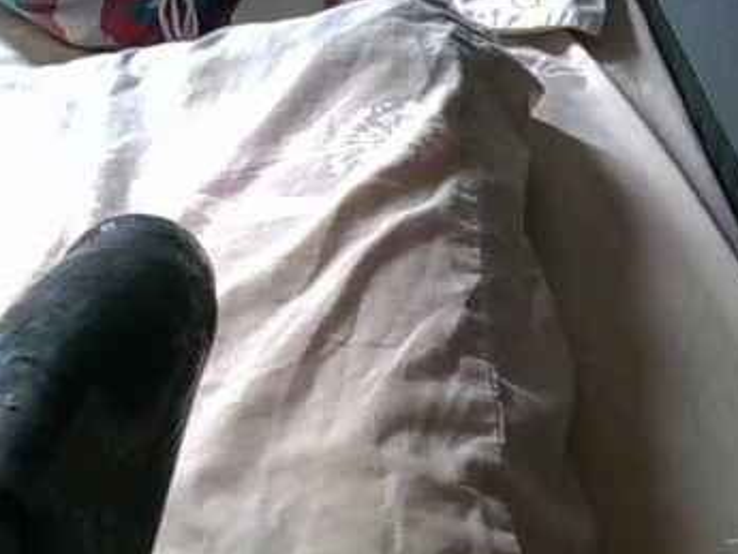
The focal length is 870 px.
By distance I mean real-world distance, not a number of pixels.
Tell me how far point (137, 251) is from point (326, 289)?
0.236 metres

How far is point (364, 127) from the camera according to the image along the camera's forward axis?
0.402 meters

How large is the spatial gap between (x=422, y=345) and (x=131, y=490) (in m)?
0.234

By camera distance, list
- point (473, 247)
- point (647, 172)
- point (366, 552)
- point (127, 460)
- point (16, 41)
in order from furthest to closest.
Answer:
point (16, 41) > point (647, 172) > point (473, 247) > point (366, 552) > point (127, 460)

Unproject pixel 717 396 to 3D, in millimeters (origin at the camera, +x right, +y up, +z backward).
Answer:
(173, -59, -403)

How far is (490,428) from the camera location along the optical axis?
0.289 m

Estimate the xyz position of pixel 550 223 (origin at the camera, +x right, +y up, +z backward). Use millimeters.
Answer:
(107, 31, -492)

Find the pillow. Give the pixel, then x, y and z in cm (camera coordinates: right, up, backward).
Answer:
[349, 356], at (-0.6, -2.8, -30.2)

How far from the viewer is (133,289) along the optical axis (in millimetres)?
84

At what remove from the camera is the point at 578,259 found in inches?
18.65

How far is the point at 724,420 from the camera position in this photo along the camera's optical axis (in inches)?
15.46

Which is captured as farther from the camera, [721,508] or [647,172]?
[647,172]

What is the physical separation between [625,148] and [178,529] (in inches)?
15.32

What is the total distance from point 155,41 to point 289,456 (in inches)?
19.95

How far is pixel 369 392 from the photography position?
0.948ft

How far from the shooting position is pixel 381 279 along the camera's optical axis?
1.079 ft

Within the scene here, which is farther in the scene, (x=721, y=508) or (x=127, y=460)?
(x=721, y=508)

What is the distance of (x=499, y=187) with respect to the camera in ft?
1.340
